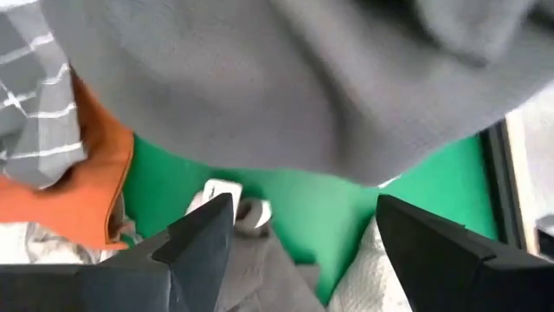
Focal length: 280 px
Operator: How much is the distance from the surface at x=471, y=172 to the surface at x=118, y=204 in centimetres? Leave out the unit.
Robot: 35
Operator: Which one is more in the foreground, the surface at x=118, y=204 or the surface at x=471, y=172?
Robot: surface at x=118, y=204
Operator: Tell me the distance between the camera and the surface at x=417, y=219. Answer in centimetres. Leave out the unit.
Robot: 8
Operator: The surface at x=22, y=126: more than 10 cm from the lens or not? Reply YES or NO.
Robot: YES
